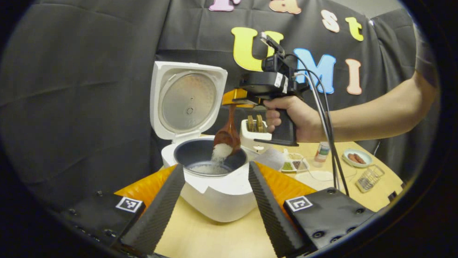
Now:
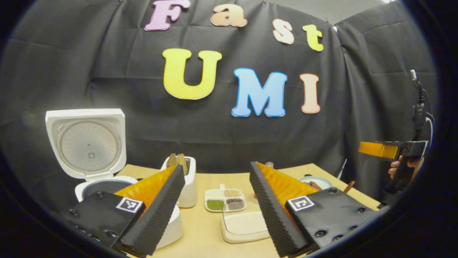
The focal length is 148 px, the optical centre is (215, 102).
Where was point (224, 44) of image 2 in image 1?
[283, 27]
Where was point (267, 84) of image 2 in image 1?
[320, 64]
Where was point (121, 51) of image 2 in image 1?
[188, 27]
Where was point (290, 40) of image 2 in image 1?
[336, 29]
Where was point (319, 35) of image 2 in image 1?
[359, 27]
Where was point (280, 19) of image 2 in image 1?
[326, 10]
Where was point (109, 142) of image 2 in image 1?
[208, 99]
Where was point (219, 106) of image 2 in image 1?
hidden
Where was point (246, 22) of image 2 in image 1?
[300, 10]
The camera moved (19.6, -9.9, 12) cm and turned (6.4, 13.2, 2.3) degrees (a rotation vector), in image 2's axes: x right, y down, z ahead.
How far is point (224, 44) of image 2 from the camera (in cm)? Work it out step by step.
Same point in image 1: (283, 27)
Lens distortion: too large to triangulate
Depth by eye ≈ 87.7 cm
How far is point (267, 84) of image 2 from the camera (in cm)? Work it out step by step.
Same point in image 1: (320, 64)
Lens distortion: too large to triangulate
Depth by eye ≈ 88.6 cm
